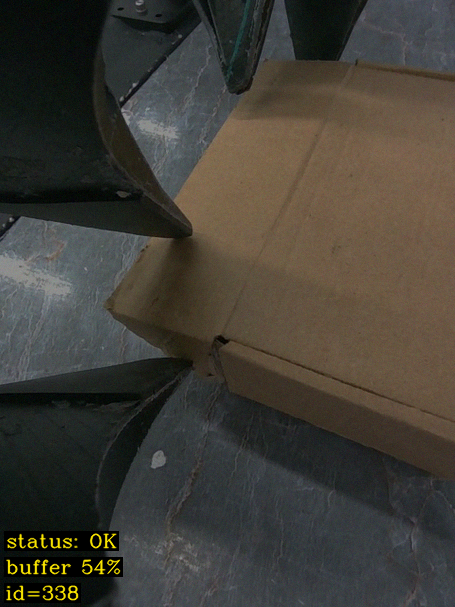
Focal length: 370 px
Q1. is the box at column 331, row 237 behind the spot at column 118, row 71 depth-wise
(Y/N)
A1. N

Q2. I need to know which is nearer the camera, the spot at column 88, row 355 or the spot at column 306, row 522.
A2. Of the spot at column 88, row 355 and the spot at column 306, row 522, nearest the camera position is the spot at column 306, row 522.

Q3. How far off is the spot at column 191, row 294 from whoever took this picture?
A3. The camera is separated from the spot at column 191, row 294 by 137 millimetres.

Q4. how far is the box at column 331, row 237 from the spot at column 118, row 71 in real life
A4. The direct distance between the spot at column 118, row 71 and the box at column 331, row 237 works out to 259 millimetres.

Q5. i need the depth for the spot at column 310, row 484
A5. The spot at column 310, row 484 appears at a camera distance of 146 millimetres.

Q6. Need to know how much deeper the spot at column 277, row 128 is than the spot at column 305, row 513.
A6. Seen from the camera, the spot at column 277, row 128 lies further off than the spot at column 305, row 513 by about 36 millimetres.

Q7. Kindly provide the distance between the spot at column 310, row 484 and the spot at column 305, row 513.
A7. As the crow flies, the spot at column 310, row 484 to the spot at column 305, row 513 is 11 millimetres.

